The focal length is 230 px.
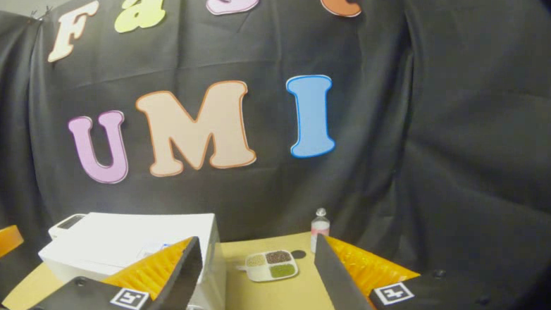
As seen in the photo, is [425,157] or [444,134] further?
[425,157]

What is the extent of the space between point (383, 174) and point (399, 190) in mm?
114

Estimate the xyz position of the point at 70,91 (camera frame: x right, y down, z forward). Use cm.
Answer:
(-77.1, -26.6, 55.1)

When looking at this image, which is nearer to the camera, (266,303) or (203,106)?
(266,303)

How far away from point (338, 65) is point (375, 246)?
33.34 inches

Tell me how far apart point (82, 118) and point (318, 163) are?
877mm

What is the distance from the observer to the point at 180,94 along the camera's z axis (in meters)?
0.628

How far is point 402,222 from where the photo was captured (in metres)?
0.803

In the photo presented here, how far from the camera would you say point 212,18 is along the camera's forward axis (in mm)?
598

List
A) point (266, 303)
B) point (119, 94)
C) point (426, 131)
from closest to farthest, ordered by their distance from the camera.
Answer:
point (266, 303)
point (119, 94)
point (426, 131)

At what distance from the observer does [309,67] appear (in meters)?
0.677

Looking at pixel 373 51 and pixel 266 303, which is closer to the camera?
pixel 266 303

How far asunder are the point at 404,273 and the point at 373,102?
742mm

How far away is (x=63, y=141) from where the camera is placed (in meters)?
0.573

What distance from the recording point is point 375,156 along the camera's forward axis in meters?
0.789

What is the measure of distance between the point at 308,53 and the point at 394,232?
2.850ft

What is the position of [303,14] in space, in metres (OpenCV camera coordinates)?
(0.111, -0.548, 0.636)

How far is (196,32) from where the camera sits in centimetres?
60.0

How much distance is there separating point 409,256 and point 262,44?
109.8cm

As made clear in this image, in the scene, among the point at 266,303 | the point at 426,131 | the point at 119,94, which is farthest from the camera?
the point at 426,131

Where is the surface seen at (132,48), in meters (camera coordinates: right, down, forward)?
(-0.482, -0.417, 0.577)

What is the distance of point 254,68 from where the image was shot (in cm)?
64.9

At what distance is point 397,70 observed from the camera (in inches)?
27.75
